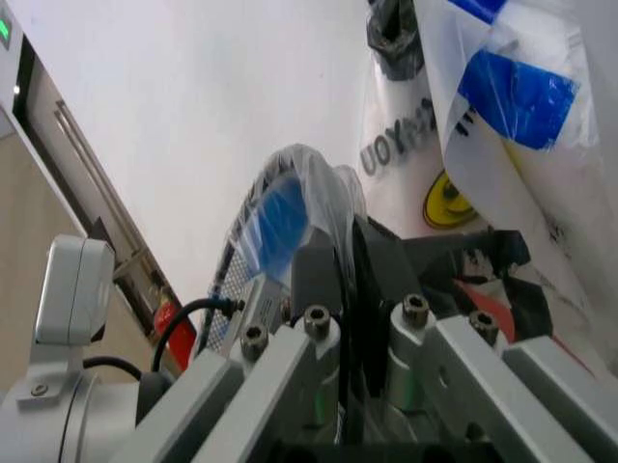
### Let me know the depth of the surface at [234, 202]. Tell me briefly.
Approximately 64.8 cm.

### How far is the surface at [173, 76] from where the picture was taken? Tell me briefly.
Approximately 60.5 cm.

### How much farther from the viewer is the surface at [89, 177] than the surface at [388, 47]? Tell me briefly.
The surface at [89, 177] sits 354.4 cm further back.

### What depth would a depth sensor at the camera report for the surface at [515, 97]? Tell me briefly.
28.8 cm from the camera.

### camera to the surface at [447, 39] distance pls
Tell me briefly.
The camera is 28.2 cm from the surface at [447, 39].

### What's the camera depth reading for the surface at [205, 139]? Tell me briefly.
I'd say 62.5 cm.

